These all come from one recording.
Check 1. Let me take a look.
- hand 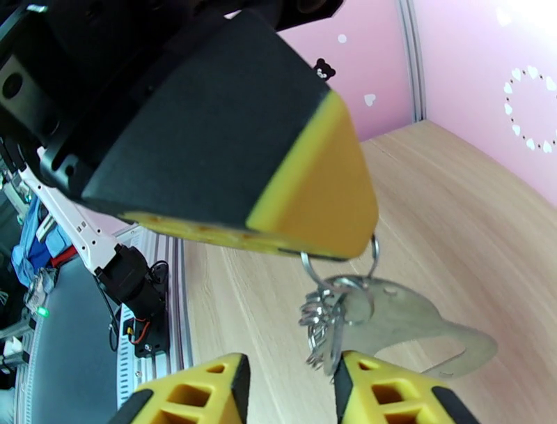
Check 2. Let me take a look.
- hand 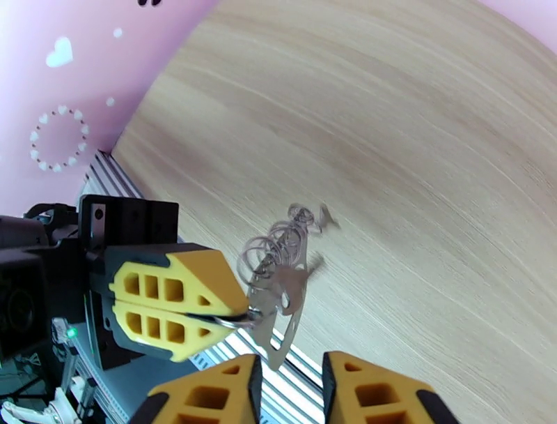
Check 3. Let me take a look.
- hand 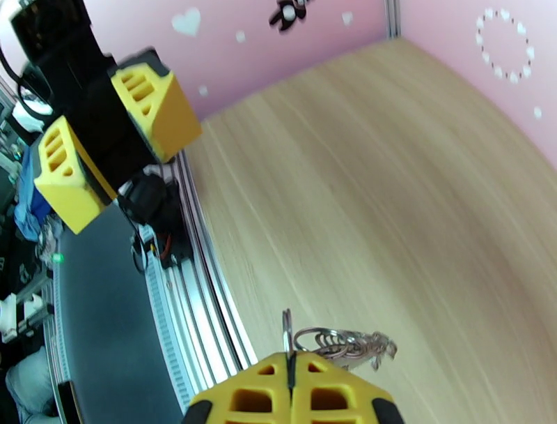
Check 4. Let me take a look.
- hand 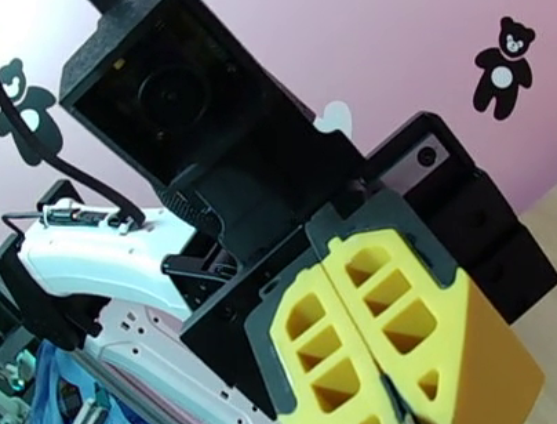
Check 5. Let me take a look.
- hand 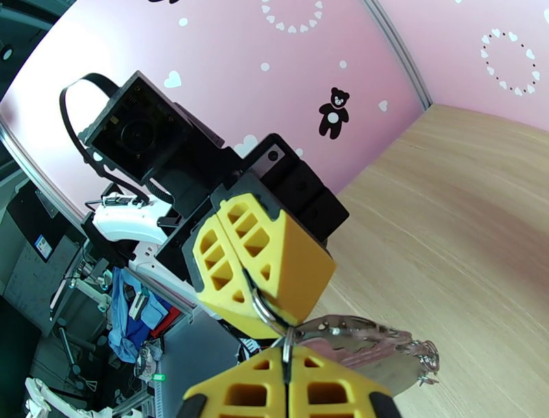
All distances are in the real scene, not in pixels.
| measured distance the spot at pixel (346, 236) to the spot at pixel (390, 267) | 16cm |
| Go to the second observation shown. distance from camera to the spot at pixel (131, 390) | 49cm |
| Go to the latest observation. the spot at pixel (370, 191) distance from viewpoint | 70cm |
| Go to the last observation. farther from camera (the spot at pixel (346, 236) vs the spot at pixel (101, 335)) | The spot at pixel (101, 335) |
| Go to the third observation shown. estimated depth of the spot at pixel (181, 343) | 44cm |
